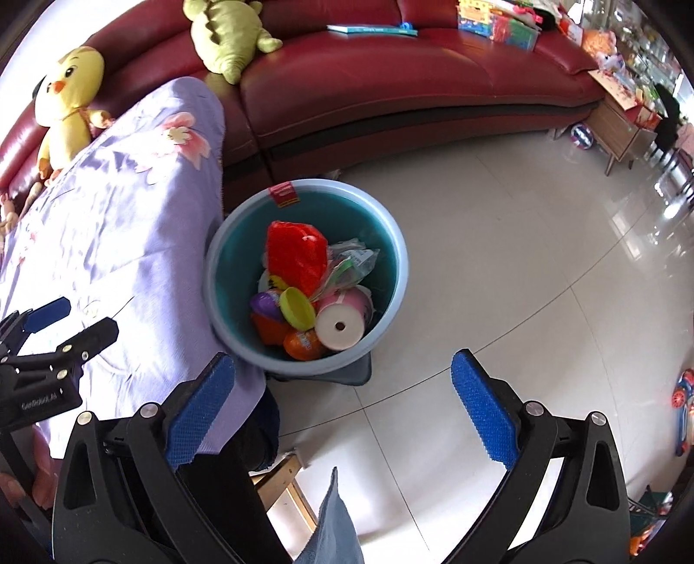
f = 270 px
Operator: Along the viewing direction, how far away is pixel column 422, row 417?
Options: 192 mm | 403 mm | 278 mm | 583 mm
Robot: 583 mm
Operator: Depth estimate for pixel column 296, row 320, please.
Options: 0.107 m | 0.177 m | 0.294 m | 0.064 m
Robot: 0.294 m
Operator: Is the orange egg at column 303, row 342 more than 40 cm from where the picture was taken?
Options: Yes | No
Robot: No
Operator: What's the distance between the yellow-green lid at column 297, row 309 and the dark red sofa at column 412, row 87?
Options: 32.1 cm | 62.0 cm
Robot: 62.0 cm
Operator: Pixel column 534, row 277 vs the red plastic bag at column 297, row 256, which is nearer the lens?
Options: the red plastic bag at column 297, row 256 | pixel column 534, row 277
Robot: the red plastic bag at column 297, row 256
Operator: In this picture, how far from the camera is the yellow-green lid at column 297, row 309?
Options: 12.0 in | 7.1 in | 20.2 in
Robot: 12.0 in
